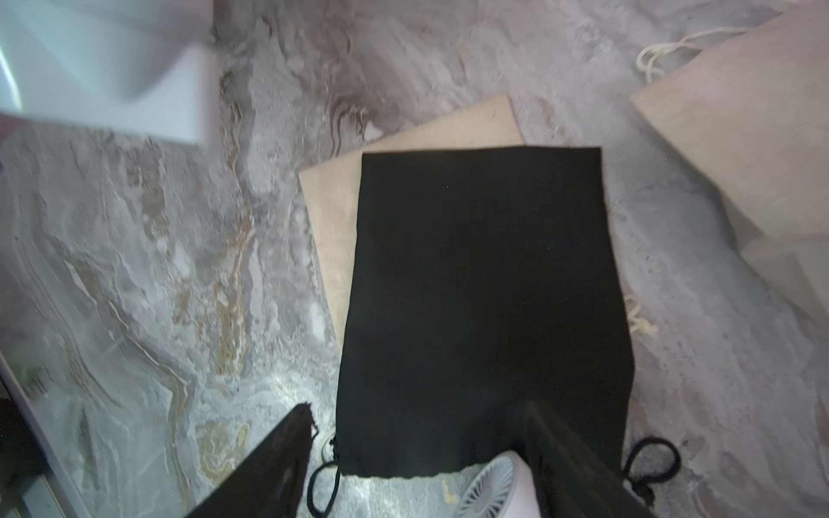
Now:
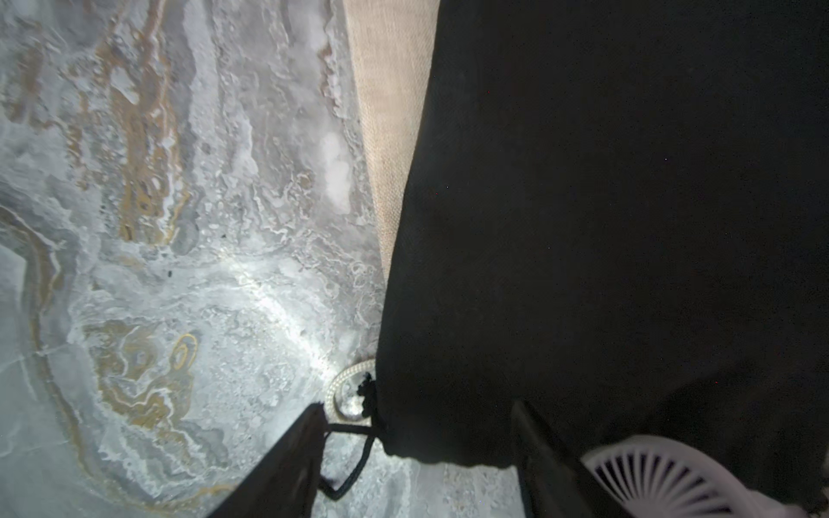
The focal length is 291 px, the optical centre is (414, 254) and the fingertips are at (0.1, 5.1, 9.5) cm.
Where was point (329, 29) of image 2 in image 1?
[311, 254]
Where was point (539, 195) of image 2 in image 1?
[411, 318]
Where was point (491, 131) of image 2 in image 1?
[382, 291]
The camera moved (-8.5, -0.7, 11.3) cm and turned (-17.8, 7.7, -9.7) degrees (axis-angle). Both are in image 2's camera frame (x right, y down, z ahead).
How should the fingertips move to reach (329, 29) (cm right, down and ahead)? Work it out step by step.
Same point in image 1: (311, 254)
Lens distortion: small, but non-square pixels can throw off triangulation
Estimated depth ≈ 12.5 cm
Right of the camera ≈ -3.7 cm
Down from the camera ≈ -9.0 cm
From the fingertips = (right, down, depth) - fingertips = (-3.7, -9.0, 12.5) - (0.1, 5.1, 9.5) = (-3.8, -14.1, 3.0) cm
Between the fingers? no
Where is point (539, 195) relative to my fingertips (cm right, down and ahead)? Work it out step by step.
Same point in image 1: (411, 318)
Lens distortion: small
With the camera's turn undone = (411, 318) rotated by (17.8, -7.7, 9.7) degrees = (369, 222)
Parallax in x = 369 - 539 = -170 px
Pixels from centre = 369 - 414 = -45 px
Depth = (focal length * move right - pixels from centre * move ahead) / parallax = (291 * (-8.5) - (-45) * 11.3) / (-170) = (-2473.5 - (-508.5)) / (-170) = -1965 / (-170) = 11.6 cm
Right of the camera = (x - centre x) * depth / focal length = (539 - 414) * 11.6 / 291 = 5.0 cm
Down from the camera = (y - centre y) * depth / focal length = (195 - 254) * 11.6 / 291 = -2.4 cm
From the fingertips = (right, down, depth) - fingertips = (5.0, -2.4, 11.6) - (0.1, 5.1, 9.5) = (4.9, -7.5, 2.1) cm
Between the fingers? no
